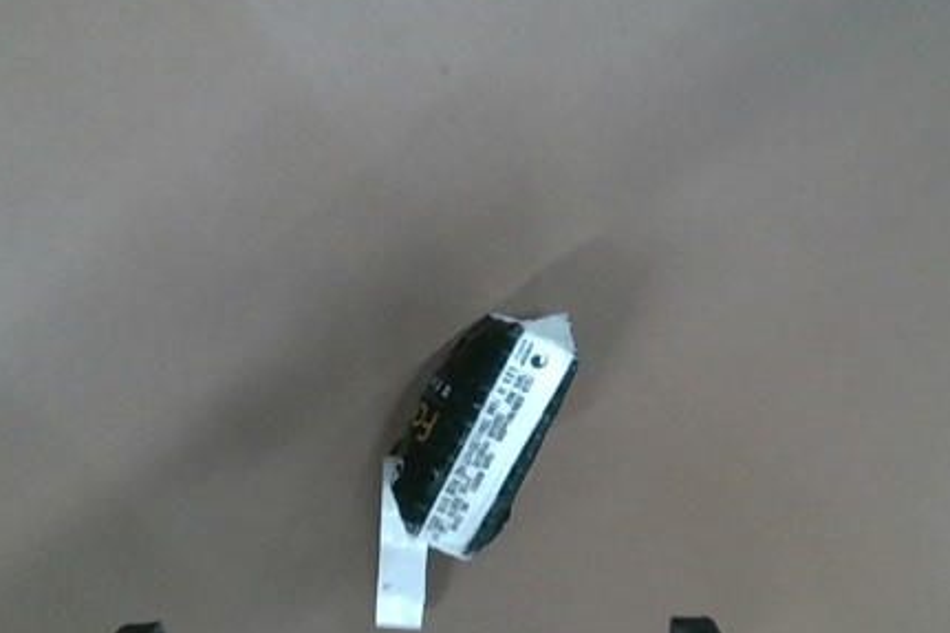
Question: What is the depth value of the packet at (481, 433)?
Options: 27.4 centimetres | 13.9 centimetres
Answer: 27.4 centimetres

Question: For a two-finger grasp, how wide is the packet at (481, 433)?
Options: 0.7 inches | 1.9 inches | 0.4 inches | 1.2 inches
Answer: 1.9 inches

